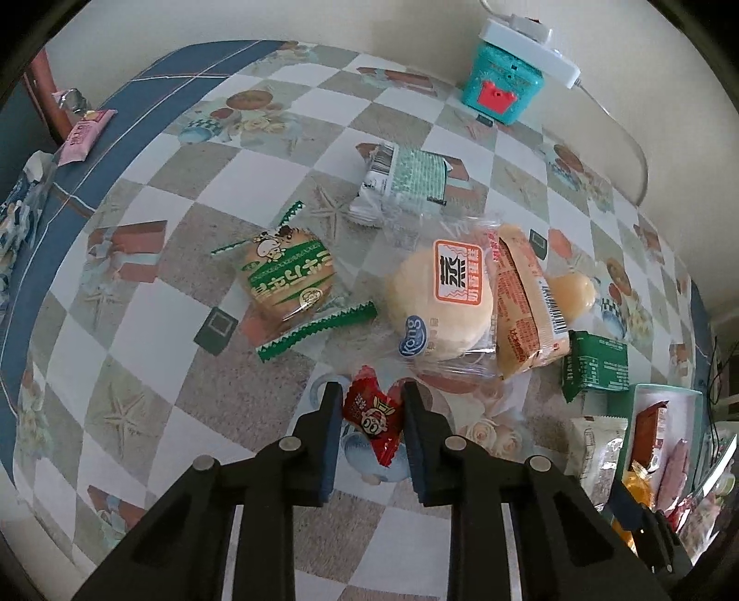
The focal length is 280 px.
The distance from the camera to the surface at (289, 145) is 19 centimeters.
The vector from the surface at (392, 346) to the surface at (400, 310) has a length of 4 centimeters.
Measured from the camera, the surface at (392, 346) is 16 centimeters away.
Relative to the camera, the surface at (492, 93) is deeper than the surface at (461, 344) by 10 centimeters.
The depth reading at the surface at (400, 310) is 12 centimeters.
